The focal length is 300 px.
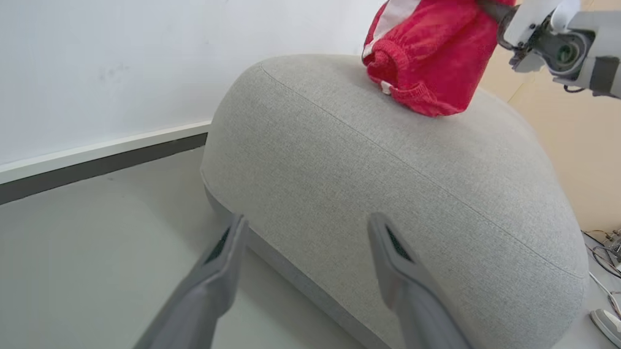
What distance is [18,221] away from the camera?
0.43 meters

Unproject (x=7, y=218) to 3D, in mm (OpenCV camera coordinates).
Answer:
(-465, 66, 421)

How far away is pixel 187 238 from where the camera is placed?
0.53 meters

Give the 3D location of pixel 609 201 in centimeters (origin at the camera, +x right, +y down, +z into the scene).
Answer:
(141.7, 12.7, 139.9)

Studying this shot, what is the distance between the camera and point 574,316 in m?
0.32

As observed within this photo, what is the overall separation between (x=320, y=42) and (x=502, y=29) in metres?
0.65

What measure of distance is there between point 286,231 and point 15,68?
41.8 centimetres

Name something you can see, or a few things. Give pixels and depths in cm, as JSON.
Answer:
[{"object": "white wall", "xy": [60, 58], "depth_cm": 41.1}]

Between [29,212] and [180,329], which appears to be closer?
[180,329]

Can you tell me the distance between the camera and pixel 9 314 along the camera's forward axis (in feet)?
1.08

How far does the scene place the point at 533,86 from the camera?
4.582 ft

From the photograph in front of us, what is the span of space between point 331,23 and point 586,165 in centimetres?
137.3

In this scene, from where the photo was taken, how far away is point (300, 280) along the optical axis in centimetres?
46.0

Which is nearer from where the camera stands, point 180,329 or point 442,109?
point 180,329

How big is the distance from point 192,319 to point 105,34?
53.2 centimetres

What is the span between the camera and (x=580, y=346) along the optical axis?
2.458 ft

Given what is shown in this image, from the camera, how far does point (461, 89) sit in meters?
0.42

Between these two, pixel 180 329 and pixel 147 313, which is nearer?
pixel 180 329
